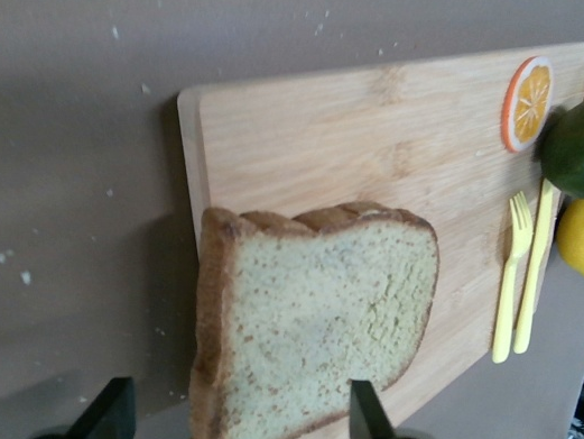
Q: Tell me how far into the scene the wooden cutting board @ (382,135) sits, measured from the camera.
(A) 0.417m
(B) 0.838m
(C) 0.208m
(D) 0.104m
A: C
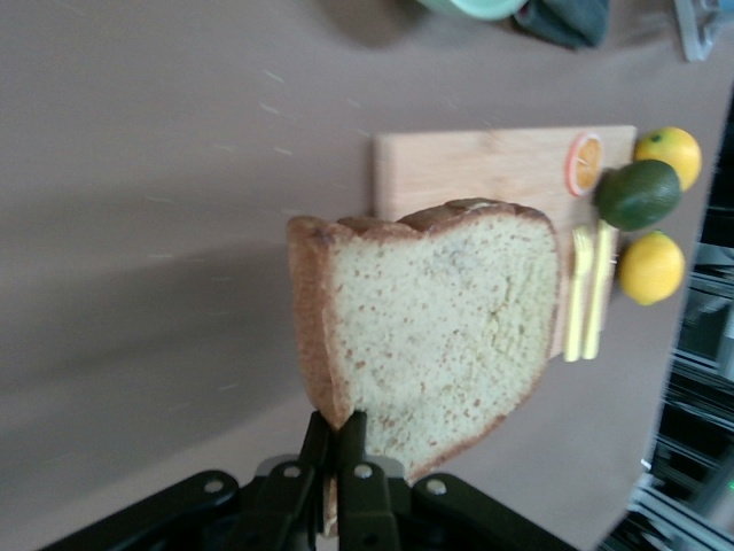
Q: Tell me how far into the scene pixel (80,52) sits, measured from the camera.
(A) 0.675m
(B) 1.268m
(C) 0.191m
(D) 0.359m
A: C
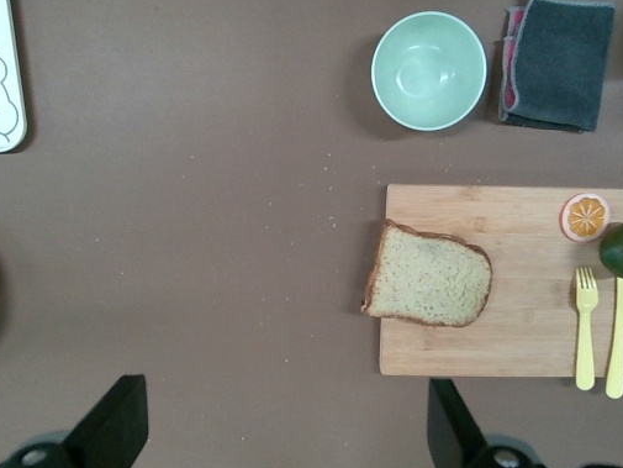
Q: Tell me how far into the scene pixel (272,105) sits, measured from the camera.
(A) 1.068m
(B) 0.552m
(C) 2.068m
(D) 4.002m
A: B
